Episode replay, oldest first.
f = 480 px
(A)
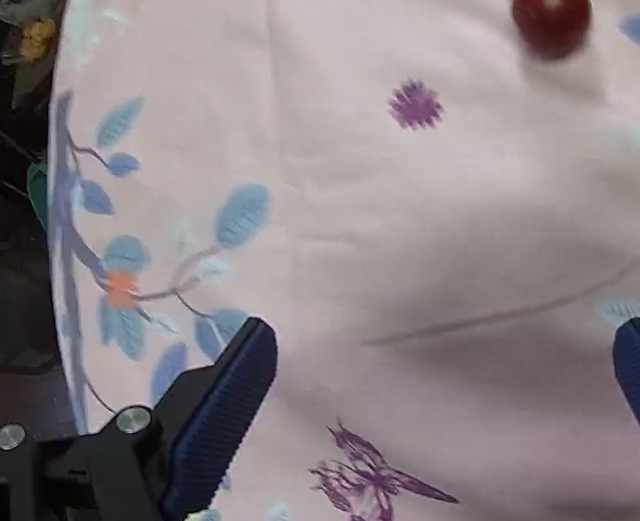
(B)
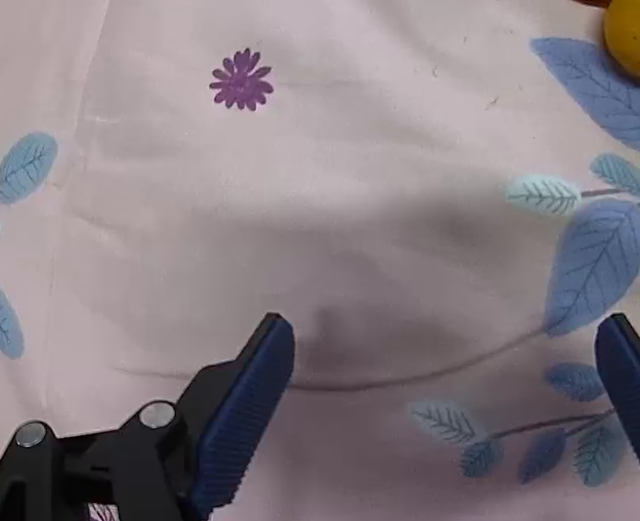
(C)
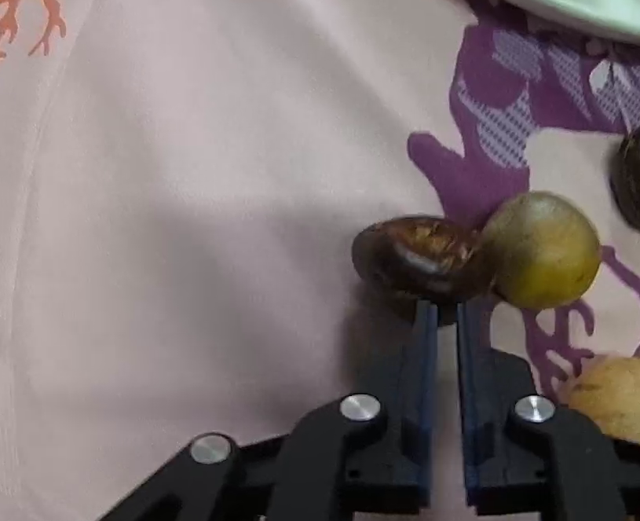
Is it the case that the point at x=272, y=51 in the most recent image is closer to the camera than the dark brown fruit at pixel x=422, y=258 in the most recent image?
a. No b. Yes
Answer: a.
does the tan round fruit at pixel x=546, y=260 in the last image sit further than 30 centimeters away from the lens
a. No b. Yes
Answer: a.
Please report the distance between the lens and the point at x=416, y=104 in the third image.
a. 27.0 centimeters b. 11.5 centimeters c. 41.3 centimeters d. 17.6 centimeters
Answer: d.
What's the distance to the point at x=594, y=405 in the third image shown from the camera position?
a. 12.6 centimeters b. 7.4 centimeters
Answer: a.
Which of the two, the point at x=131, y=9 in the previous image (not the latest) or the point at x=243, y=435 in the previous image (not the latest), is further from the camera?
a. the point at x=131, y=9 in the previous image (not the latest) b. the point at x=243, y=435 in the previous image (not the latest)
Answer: a.
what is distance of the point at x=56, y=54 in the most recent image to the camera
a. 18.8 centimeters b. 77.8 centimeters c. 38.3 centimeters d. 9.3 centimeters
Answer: a.
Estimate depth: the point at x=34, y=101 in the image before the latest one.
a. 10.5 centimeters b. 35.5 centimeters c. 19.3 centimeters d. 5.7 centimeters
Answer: c.
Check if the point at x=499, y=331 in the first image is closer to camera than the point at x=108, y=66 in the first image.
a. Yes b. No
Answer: a.
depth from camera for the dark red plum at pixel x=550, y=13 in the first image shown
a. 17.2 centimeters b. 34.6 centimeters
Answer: a.
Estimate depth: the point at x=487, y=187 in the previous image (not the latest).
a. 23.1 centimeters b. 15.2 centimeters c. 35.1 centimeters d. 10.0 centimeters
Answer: b.
